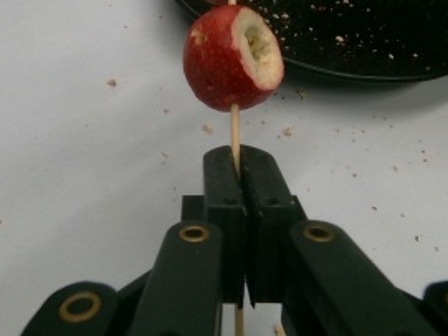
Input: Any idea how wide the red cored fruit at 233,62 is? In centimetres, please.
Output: ~2.4cm
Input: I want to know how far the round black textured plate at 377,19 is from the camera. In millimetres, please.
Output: ~223mm
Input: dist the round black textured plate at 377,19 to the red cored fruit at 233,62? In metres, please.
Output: ~0.186m
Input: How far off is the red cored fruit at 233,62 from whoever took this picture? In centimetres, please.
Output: ~8.2cm
